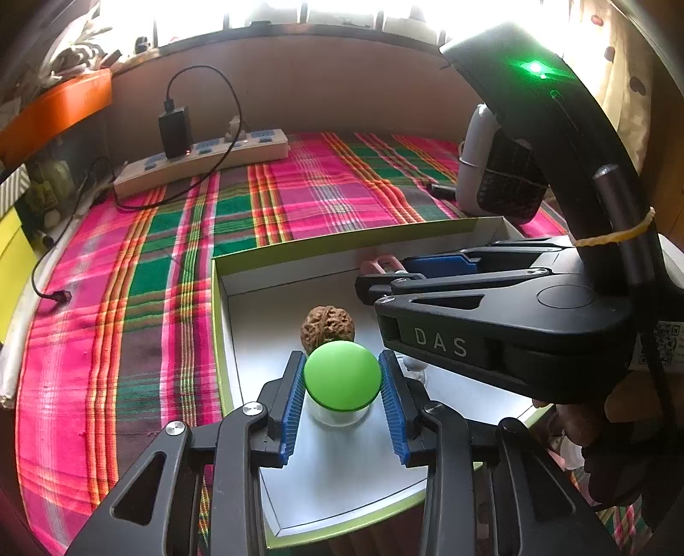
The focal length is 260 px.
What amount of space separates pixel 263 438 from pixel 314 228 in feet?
0.585

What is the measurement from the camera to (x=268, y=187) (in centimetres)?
26.1

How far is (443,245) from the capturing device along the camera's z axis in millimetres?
203

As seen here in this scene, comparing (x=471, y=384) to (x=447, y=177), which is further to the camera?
(x=447, y=177)

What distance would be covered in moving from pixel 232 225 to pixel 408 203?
0.582ft

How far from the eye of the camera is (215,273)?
13.7cm

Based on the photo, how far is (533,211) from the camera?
0.781 ft

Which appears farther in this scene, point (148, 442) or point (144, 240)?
point (144, 240)

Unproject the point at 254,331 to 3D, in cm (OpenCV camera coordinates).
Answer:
(-5.2, 2.4, 14.9)

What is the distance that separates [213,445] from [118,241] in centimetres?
25.0

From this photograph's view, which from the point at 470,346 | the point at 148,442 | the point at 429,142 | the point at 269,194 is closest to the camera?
the point at 470,346

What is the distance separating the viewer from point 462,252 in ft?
0.482

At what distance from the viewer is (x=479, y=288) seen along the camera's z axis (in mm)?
87

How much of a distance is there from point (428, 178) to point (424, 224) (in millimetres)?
180

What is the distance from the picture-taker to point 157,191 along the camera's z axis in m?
0.257

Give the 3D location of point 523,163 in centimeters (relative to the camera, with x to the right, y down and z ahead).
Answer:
(18.6, -13.0, 19.9)

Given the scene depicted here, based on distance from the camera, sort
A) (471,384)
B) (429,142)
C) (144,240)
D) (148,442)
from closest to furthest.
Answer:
1. (148,442)
2. (471,384)
3. (144,240)
4. (429,142)

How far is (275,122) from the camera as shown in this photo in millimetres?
397

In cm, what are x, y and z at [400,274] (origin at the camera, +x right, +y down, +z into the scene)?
(3.0, -0.8, 13.1)

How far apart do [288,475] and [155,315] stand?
0.134m

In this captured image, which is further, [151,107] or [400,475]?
[151,107]

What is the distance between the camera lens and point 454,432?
0.212 ft

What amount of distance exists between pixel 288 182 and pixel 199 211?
10.4cm
